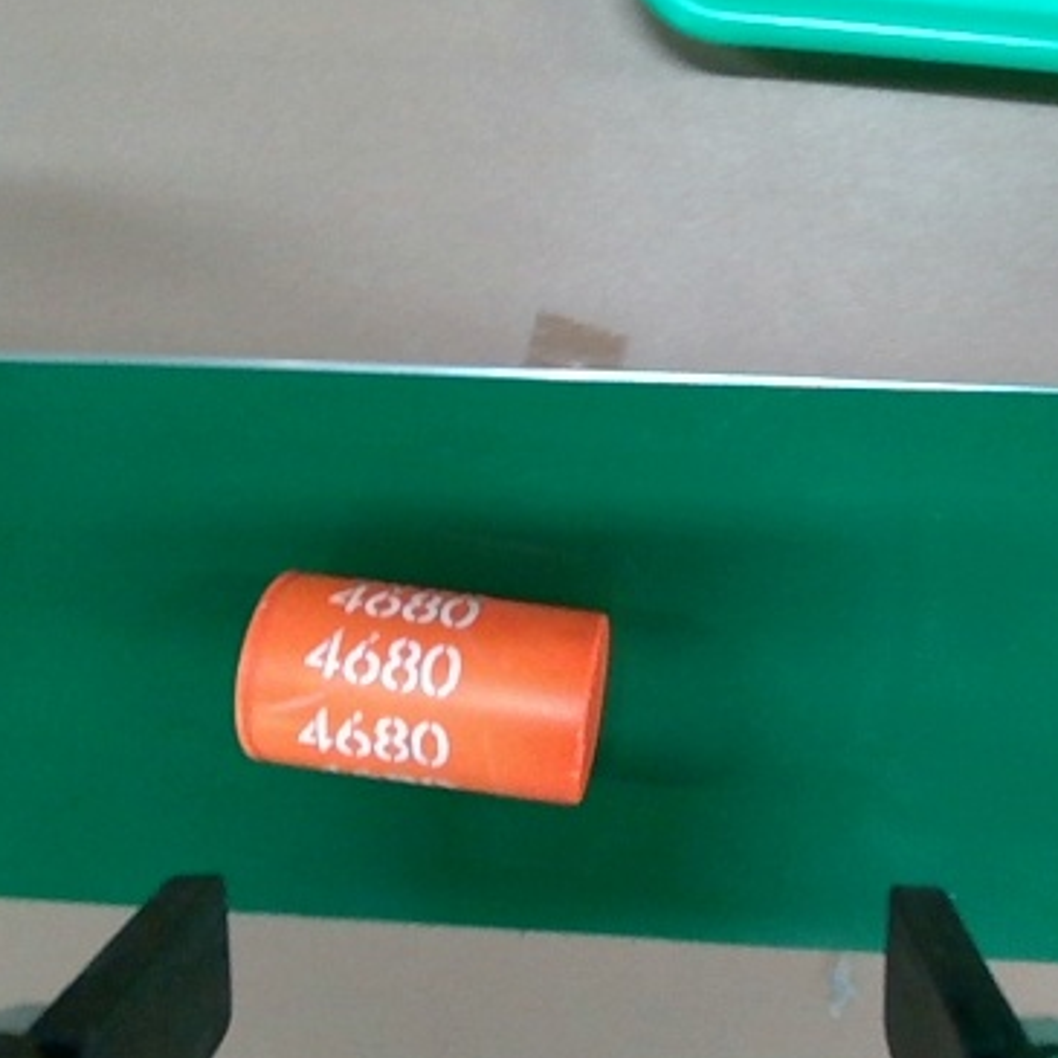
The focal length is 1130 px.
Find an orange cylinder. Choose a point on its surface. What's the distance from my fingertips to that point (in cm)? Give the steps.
Where the fingertips would meet: pixel (568, 911), depth ≈ 16.4 cm
Orange cylinder: pixel (375, 679), depth ≈ 23.0 cm
Ahead = object depth - fingertip depth = 23.0 - 16.4 = 6.6 cm
Right of the fingertips ≈ -4.4 cm
Down from the fingertips ≈ -2.4 cm
Straight-line distance = √(ahead² + right² + down²) = √(6.6² + (-4.4)² + (-2.4)²) = 8.3 cm
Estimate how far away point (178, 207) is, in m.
0.345
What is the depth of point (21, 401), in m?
0.286
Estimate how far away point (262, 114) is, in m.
0.340
